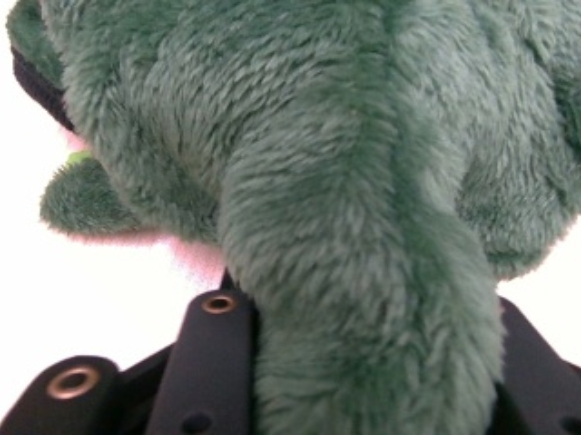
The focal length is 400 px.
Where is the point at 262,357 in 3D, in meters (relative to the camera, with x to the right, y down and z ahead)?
(-0.005, 0.024, 0.066)

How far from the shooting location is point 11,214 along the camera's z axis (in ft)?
0.433

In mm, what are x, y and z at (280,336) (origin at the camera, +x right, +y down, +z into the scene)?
(-2, 20, 67)

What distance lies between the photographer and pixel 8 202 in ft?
0.440

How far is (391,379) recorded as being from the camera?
0.187ft

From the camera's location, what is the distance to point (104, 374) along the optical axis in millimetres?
65

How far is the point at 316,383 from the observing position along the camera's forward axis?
59 millimetres

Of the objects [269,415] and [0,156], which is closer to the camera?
[269,415]

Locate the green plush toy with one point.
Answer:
[345, 164]

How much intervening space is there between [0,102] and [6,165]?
2.5 centimetres

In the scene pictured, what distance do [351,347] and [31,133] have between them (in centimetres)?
13.9

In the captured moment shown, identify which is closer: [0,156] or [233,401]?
[233,401]

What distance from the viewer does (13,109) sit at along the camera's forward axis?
0.143 m

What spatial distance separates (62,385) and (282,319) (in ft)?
0.119

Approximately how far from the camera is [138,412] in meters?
0.068

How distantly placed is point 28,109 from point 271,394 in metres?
0.141

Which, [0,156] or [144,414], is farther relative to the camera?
[0,156]

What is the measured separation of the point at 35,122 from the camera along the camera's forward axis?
0.467 feet
